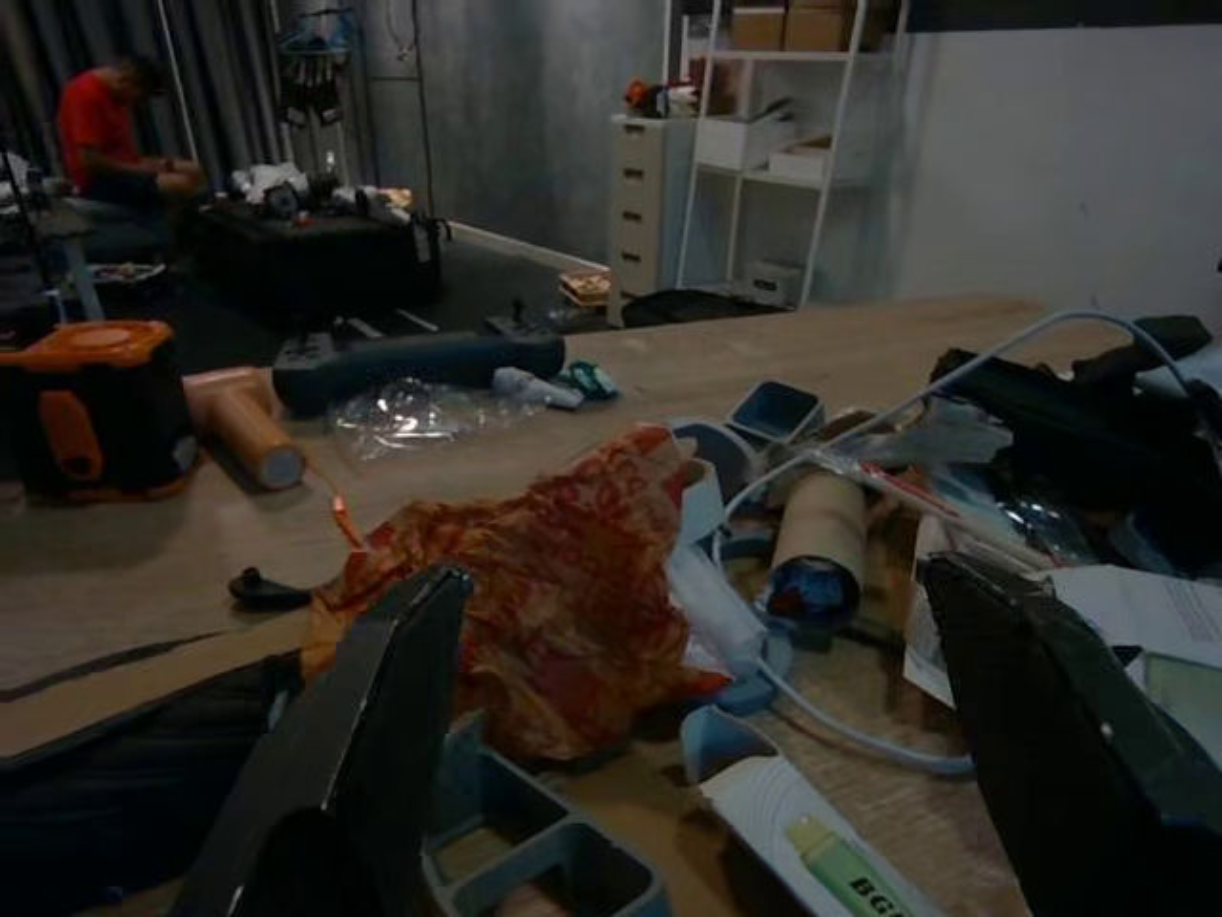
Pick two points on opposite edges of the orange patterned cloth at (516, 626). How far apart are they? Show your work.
Real size ≈ 10.2 cm
Opposite edges: (475, 502), (561, 759)
Size in pixels = sqrt((561 - 475)^2 + (759 - 502)^2) = 271 px
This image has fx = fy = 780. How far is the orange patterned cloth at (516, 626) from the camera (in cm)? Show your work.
Depth = focal length * real size / size in pixels = 780 * 10.2 / 271 = 29.4 cm
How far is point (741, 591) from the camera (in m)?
0.36
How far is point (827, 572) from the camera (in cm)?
32.3
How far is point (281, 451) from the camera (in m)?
0.43
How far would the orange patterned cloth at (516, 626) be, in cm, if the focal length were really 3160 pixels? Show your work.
Depth = focal length * real size / size in pixels = 3160 * 10.2 / 271 = 118.9 cm
